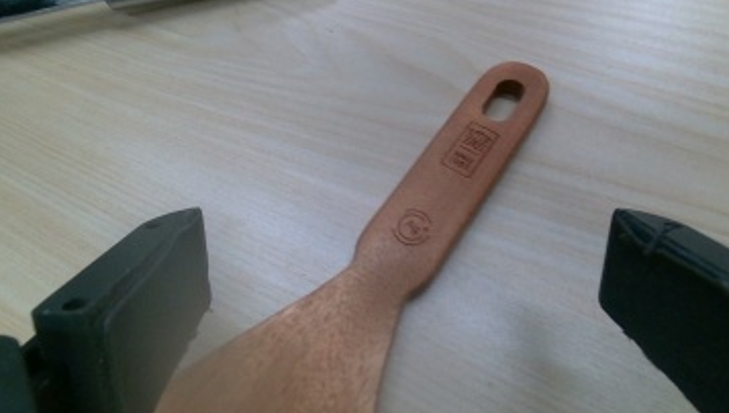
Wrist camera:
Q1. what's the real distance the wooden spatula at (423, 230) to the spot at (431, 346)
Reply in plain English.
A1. About 3.3 cm apart.

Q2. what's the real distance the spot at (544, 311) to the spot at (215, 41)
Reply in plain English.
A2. About 16.3 cm apart.

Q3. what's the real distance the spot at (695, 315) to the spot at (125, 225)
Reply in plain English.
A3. About 15.7 cm apart.

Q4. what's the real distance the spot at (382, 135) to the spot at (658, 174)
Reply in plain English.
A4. About 9.0 cm apart.

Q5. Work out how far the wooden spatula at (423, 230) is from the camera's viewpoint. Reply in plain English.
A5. 13.0 cm.

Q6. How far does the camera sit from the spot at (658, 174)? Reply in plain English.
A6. 14.0 cm.

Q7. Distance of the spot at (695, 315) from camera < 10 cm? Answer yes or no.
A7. Yes

